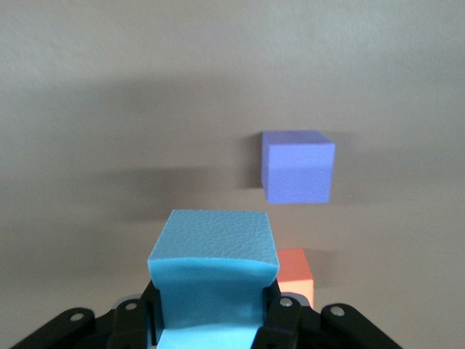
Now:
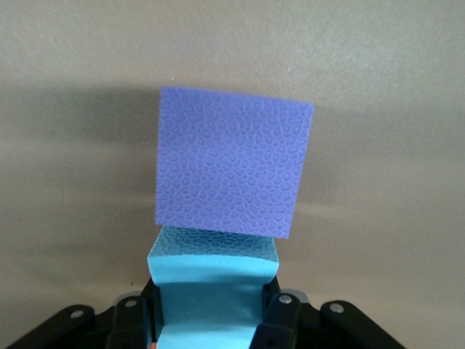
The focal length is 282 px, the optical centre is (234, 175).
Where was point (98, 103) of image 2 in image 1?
[219, 146]
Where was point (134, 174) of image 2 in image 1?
[239, 180]
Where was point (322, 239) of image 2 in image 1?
[344, 201]
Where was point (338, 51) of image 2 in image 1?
[343, 104]
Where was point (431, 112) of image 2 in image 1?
[396, 127]
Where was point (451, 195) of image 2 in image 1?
[413, 168]
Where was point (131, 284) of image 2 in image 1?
hidden
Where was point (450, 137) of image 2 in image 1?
[408, 138]
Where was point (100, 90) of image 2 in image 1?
[220, 140]
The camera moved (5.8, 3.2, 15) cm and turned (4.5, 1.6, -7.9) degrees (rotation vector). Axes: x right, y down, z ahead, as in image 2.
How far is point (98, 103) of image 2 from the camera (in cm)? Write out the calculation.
In image 1: (219, 146)
Lens distortion: small
Corrected for the turn = (219, 146) rotated by (-4.5, -1.6, 7.9) degrees = (214, 166)
Parallax in x = 214 - 98 = 116 px
Pixels from centre = 214 - 234 = -20 px
Depth = (focal length · move right - pixels from centre · move ahead) / parallax = (282 · 5.8 - (-20) · 15) / 116 = (1635.6 - (-300)) / 116 = 1935.6 / 116 = 16.7 cm
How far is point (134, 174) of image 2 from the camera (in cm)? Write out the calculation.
In image 1: (239, 180)
Lens distortion: small
Corrected for the turn = (239, 180) rotated by (-4.5, -1.6, 7.9) degrees = (229, 202)
Parallax in x = 229 - 134 = 95 px
Pixels from centre = 229 - 234 = -5 px
Depth = (focal length · move right - pixels from centre · move ahead) / parallax = (282 · 5.8 - (-5) · 15) / 95 = (1635.6 - (-75)) / 95 = 1710.6 / 95 = 18.0 cm
